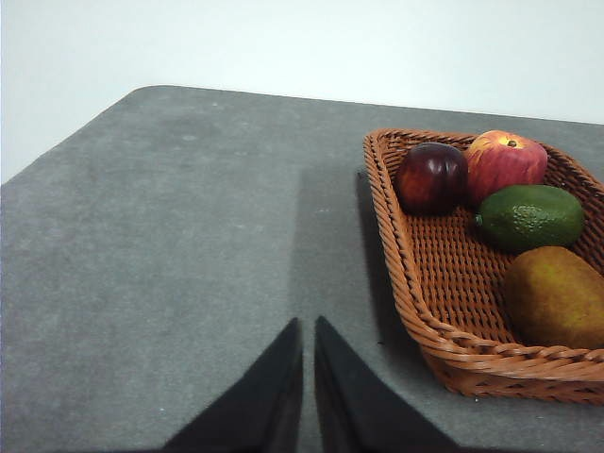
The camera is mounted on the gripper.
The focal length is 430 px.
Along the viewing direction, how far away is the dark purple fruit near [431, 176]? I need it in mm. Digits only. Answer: 362
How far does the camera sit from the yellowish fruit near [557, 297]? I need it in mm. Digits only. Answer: 247
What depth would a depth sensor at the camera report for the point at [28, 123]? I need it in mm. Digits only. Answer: 726
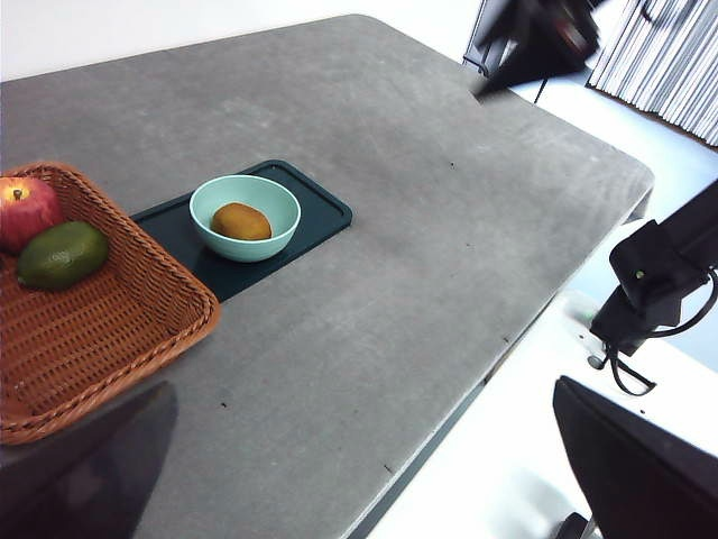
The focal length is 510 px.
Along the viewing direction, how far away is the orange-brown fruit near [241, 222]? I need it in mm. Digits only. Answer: 570
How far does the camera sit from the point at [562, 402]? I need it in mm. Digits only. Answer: 117
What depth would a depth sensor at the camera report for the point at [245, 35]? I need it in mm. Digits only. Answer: 1024
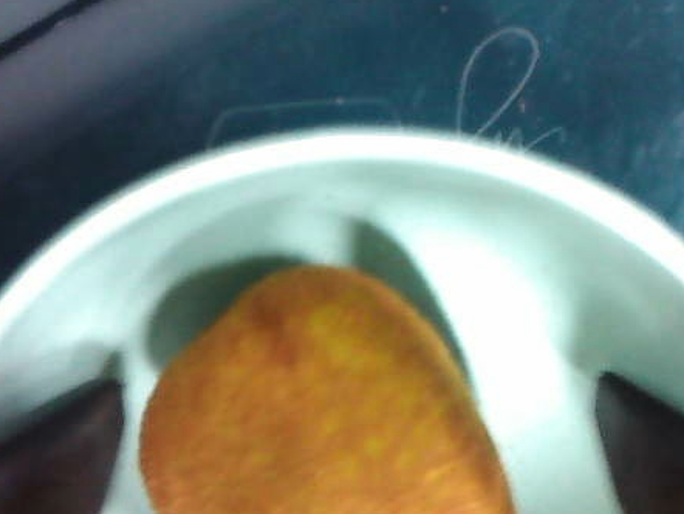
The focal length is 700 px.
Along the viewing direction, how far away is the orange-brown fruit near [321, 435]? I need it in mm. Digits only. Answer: 108
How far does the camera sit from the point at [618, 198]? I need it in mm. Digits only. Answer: 151
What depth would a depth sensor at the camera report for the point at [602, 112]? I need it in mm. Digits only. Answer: 149
